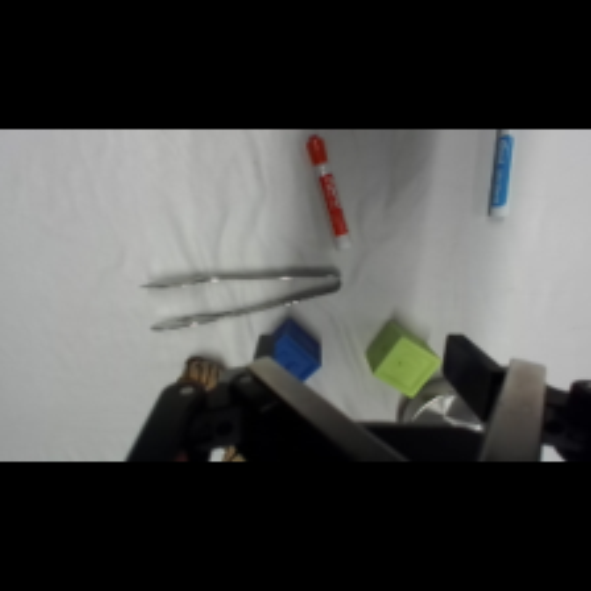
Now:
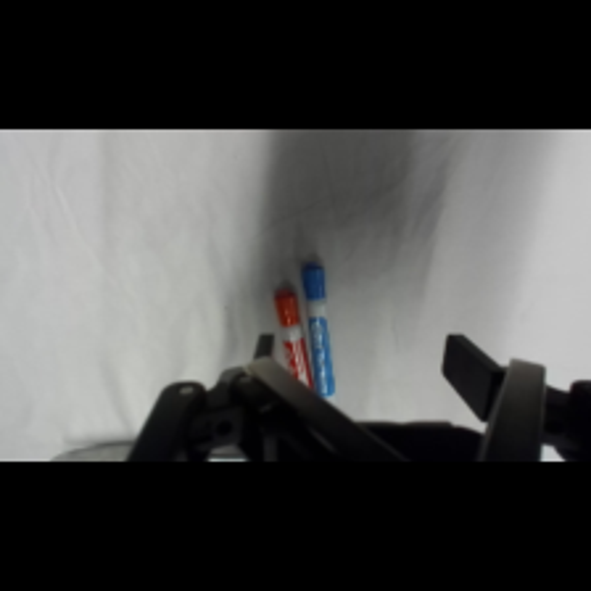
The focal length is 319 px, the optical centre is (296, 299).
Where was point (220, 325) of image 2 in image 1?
[252, 176]
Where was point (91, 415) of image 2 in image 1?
[168, 252]
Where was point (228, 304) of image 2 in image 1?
[257, 158]
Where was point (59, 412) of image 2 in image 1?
[147, 250]
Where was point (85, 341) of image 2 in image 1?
[161, 195]
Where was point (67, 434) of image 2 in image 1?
[153, 266]
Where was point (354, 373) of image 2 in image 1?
[355, 209]
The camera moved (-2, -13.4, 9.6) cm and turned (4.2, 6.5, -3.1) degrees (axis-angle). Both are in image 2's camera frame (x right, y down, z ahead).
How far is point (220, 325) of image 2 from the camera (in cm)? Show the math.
Same point in image 1: (252, 176)
Lens distortion: small
Without the rotation = (252, 176) rotated by (-4.2, -6.5, 3.1) degrees = (222, 197)
Disparity in y = 197 − 325 = -128 px
Pixels from centre = 197 − 299 = -102 px
Depth = (focal length × move down − pixels from centre × move ahead) / disparity = (319 × (-13.4) − (-102) × 9.6) / (-128) = (-4274.6 − (-979.2)) / (-128) = -3295.4 / (-128) = 25.7 cm
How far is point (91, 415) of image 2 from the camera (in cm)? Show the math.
Same point in image 1: (168, 252)
Lens distortion: small
Without the rotation = (168, 252) rotated by (-4.2, -6.5, 3.1) degrees = (128, 266)
Disparity in y = 266 − 415 = -149 px
Pixels from centre = 266 − 299 = -33 px
Depth = (focal length × move down − pixels from centre × move ahead) / disparity = (319 × (-13.4) − (-33) × 9.6) / (-149) = (-4274.6 − (-316.8)) / (-149) = -3957.8 / (-149) = 26.6 cm
